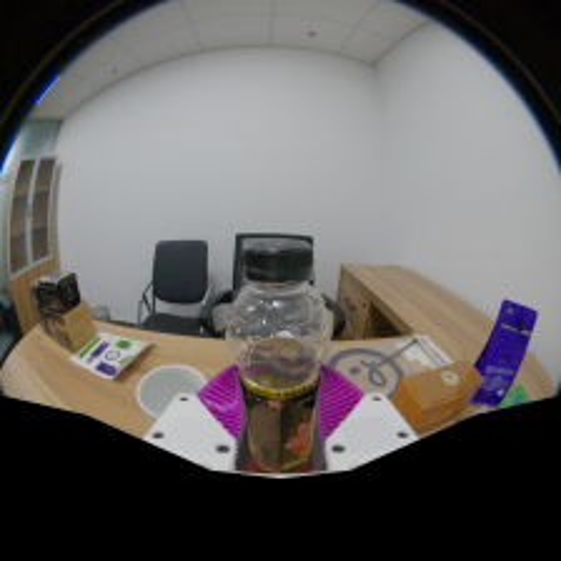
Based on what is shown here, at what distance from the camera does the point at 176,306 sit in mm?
1518

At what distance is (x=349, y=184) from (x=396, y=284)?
89.2 cm

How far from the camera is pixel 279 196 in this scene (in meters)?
1.441

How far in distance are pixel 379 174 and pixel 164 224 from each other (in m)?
1.677

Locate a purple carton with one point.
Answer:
[509, 346]

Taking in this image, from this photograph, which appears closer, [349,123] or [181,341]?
[181,341]

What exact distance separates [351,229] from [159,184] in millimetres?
1494

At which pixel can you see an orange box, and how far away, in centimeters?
[434, 389], 20.5 centimeters

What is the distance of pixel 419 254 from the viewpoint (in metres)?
1.104

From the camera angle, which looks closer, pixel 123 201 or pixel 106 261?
pixel 123 201

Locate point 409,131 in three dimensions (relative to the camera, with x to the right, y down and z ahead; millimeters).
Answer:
(847, -982, 997)

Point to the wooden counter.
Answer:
(51, 366)

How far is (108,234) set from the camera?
4.607 ft

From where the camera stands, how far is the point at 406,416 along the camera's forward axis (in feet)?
0.687

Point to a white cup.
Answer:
(171, 394)

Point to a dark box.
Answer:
[61, 306]

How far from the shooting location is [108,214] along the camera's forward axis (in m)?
1.353

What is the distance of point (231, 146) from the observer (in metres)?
1.311

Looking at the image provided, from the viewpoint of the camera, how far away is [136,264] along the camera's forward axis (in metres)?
1.502

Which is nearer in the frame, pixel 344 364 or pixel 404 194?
pixel 344 364

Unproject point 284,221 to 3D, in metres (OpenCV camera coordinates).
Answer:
(0.016, -0.402, 1.494)

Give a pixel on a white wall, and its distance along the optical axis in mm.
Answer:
[226, 151], 1319 mm

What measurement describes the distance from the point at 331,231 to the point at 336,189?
0.316 m
